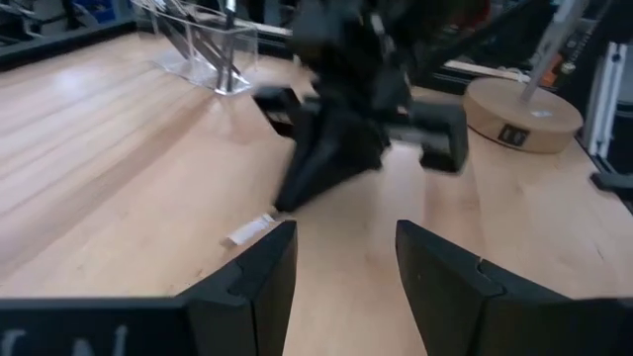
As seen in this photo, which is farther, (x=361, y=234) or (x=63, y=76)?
(x=63, y=76)

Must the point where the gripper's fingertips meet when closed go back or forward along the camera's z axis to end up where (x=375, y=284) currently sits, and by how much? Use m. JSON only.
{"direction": "forward", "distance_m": 0.105}

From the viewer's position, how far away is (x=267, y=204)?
0.867 ft

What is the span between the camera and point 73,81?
39.9 centimetres

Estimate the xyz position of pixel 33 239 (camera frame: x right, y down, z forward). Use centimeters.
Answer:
(-19.3, 4.0, 21.4)

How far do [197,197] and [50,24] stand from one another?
2928 millimetres

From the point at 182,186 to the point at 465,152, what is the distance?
0.221m

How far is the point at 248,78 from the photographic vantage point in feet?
1.490

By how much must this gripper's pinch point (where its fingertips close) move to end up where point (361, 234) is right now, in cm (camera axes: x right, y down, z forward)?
(2.3, 2.3, 14.0)

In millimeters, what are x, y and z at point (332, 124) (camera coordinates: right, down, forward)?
(9, -38, 217)

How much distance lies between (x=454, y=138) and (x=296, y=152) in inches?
4.15

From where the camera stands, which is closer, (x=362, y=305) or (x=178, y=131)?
(x=362, y=305)

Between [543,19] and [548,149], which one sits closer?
[548,149]

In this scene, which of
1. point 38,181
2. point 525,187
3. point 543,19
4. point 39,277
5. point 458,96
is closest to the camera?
point 39,277

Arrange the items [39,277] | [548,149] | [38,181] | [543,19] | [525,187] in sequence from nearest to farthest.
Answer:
[39,277] → [38,181] → [525,187] → [548,149] → [543,19]

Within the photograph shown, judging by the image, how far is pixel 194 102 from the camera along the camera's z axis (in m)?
0.389

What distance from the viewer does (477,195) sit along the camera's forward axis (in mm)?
305

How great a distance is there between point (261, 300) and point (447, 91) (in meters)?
0.510

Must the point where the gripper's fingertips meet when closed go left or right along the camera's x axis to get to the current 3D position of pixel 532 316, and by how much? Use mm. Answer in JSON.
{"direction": "right", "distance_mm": 22}

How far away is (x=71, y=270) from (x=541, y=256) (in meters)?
0.336

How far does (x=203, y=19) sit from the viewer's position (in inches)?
16.18

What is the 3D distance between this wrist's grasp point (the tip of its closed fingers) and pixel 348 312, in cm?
10.8

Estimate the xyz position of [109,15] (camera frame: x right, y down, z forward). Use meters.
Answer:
(-1.780, -1.405, 2.687)

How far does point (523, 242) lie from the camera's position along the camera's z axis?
10.28 inches

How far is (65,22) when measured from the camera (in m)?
2.344

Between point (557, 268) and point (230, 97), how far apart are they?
38.1 centimetres

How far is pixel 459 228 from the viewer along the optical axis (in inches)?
10.49
